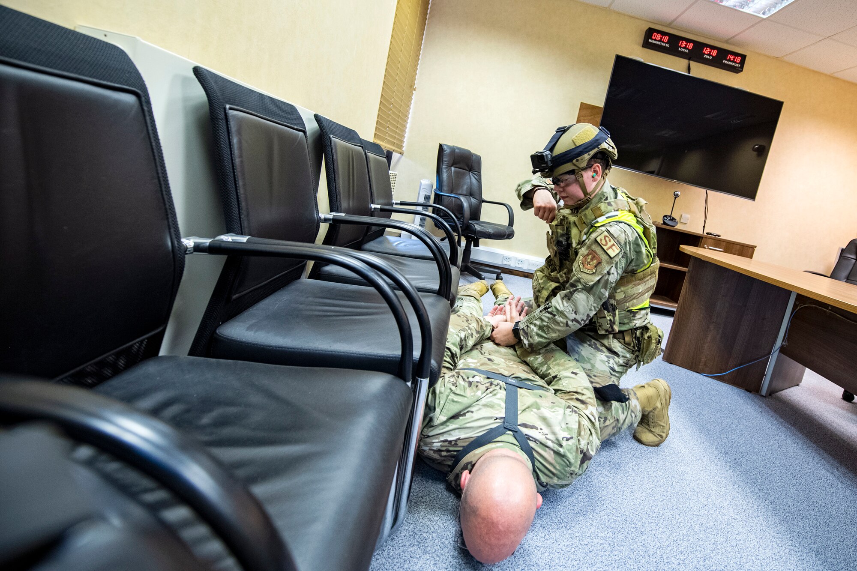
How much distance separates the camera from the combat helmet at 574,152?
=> That's 153.1 centimeters.
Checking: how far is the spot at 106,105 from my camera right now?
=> That's 76.3 centimeters.
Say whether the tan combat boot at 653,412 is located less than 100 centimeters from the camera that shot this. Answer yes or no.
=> No
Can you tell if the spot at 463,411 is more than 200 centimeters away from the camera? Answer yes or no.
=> No
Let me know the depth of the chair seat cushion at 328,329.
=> 101.9 centimeters, roughly.
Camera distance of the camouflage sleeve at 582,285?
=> 151.8 centimeters from the camera.
